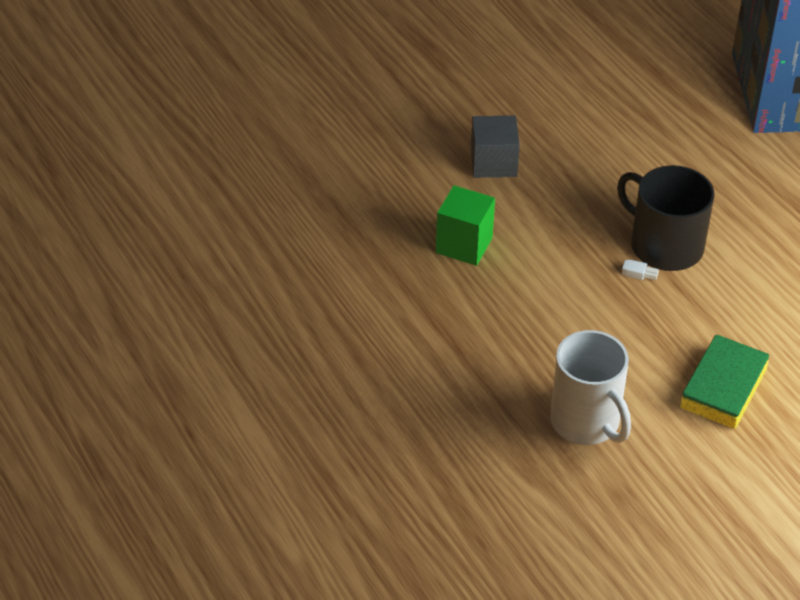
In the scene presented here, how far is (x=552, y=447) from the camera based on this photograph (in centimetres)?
201.0

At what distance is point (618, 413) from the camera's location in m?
2.003

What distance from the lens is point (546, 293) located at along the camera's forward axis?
7.104 feet

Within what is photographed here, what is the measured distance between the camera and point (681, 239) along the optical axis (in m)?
2.153

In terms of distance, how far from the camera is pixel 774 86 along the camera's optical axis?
2.301 metres

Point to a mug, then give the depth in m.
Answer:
[586,401], 1.960 m

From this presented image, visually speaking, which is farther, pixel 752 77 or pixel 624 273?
pixel 752 77

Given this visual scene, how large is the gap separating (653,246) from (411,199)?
1.001ft

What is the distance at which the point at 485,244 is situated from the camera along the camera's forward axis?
220.2cm

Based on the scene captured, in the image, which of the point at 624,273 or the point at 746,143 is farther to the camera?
the point at 746,143

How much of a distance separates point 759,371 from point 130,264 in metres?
0.738

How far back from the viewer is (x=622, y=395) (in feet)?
6.524

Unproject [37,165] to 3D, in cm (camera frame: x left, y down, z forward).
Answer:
(45.0, -16.7, 230.6)

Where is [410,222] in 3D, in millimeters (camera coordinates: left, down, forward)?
(-13, -94, 2243)

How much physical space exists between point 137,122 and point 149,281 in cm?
28.1

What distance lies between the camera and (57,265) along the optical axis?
2189 millimetres

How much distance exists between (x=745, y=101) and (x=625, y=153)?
18.9cm

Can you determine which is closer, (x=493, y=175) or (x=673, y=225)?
(x=673, y=225)

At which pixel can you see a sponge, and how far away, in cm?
(725, 381), 204.1 cm
